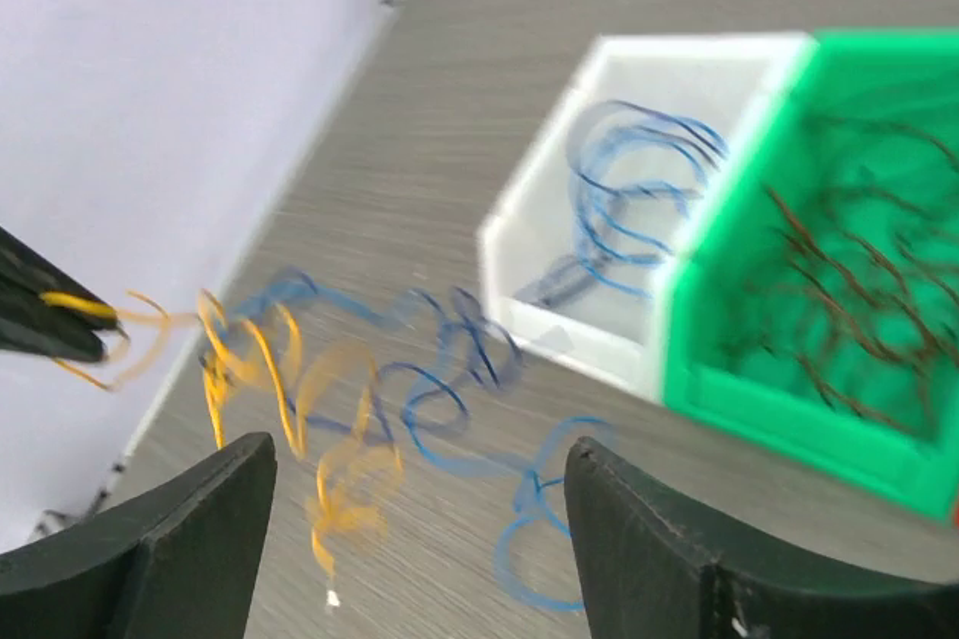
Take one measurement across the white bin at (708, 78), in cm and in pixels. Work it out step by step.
Actual size: about 18.7 cm
Edge pixels: (551, 357), (690, 35)
Size in pixels = sqrt((690 - 551)^2 + (357 - 35)^2) = 351 px
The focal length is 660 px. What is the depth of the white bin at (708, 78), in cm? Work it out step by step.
Distance = focal length * actual size / size in pixels = 660 * 18.7 / 351 = 35.2 cm
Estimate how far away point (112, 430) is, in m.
0.725
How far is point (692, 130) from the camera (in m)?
0.381
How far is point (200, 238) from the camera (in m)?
0.740
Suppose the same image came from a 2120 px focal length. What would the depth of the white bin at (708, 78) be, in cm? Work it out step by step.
Distance = focal length * actual size / size in pixels = 2120 * 18.7 / 351 = 112.9 cm
